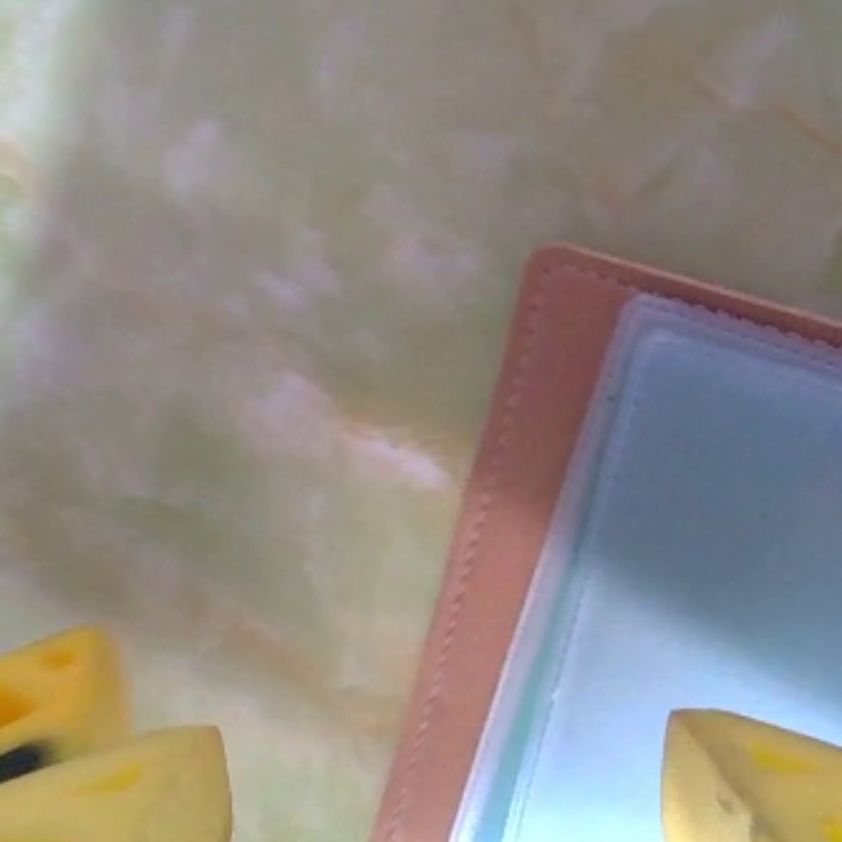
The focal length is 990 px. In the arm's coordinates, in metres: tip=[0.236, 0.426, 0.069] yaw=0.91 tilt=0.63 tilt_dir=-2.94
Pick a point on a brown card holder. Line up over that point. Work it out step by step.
Brown card holder: pixel (823, 581)
Spot straight below the gripper: (607, 632)
Offset right in the image ≈ 0.028 m
Offset up in the image ≈ 0.010 m
Image right, in the arm's axes = (cos(yaw), sin(yaw)) = (cos(0.91), sin(0.91)) = (0.614, 0.790)
Image up, in the arm's axes = (-sin(yaw), cos(yaw)) = (-0.790, 0.614)
Move = offset right × image right + offset up × image up = 0.028 × (0.614, 0.790) + 0.010 × (-0.790, 0.614) = (0.009, 0.028) m
Target = tip + move = (0.236, 0.426) + (0.009, 0.028) = (0.245, 0.454) m
Distance to move = √(0.009² + 0.028²) = 0.029 m
Lined up to begin with (within 0.02 m)? 0.029 ≥ 0.02, so no
